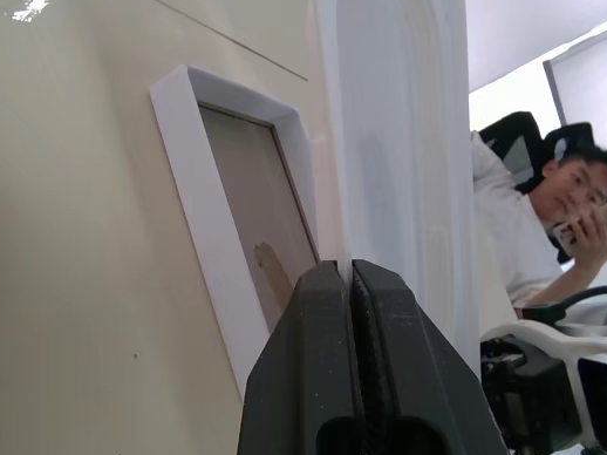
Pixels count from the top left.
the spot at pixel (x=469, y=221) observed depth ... 0.147 m
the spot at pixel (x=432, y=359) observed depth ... 0.065 m
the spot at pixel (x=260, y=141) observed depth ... 0.255 m
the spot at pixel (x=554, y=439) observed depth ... 0.200 m
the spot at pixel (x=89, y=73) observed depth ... 0.174 m
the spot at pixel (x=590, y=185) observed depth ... 1.199 m
